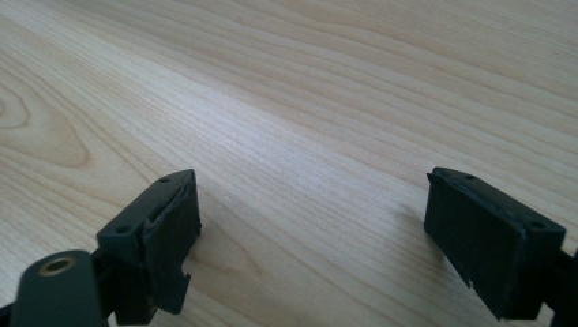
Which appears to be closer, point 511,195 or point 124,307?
point 124,307

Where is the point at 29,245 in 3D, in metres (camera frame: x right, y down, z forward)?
(-0.090, 0.029, 0.102)

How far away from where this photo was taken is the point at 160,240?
0.065 m

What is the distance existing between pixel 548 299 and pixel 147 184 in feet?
0.396

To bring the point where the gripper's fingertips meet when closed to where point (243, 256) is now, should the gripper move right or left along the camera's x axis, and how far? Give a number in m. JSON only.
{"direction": "left", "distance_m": 0.024}

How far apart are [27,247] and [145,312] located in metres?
0.071

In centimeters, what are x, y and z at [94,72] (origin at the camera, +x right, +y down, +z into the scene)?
(-9.2, -4.3, 14.0)

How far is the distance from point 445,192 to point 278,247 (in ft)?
0.181

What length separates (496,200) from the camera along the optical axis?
67 millimetres

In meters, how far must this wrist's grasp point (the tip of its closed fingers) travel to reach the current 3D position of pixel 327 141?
0.020

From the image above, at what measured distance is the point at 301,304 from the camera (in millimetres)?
94

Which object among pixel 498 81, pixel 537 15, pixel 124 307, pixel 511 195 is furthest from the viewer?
pixel 537 15

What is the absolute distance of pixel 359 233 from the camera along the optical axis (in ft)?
0.344

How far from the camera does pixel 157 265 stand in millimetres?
64

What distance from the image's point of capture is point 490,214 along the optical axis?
6.5 centimetres

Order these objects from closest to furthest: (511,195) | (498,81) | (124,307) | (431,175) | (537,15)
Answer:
(124,307)
(431,175)
(511,195)
(498,81)
(537,15)

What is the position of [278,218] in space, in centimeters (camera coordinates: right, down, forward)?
(-0.4, 2.0, 10.7)

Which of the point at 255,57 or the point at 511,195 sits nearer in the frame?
the point at 511,195

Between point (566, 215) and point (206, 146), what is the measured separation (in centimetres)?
13.8

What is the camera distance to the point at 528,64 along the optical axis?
142mm

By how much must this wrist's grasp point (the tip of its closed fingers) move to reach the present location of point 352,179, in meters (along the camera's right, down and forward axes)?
(0.016, 0.000, 0.002)

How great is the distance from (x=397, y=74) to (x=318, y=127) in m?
0.049

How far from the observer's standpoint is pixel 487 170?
4.56 inches

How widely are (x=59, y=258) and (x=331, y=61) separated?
0.127 metres

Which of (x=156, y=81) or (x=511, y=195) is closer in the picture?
(x=511, y=195)

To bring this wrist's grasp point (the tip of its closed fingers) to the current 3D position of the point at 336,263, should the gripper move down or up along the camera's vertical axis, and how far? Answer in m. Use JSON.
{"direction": "down", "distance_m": 0.027}

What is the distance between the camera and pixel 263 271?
99mm
